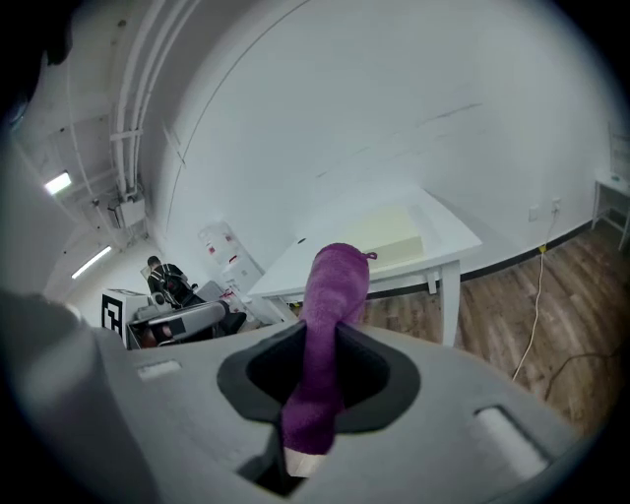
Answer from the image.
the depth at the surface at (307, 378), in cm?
9.2

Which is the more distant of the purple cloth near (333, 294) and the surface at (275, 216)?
surface at (275, 216)

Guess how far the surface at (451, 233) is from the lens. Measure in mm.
318

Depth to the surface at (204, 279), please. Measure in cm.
257.9

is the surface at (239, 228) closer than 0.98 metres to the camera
no

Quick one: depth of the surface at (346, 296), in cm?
10.8

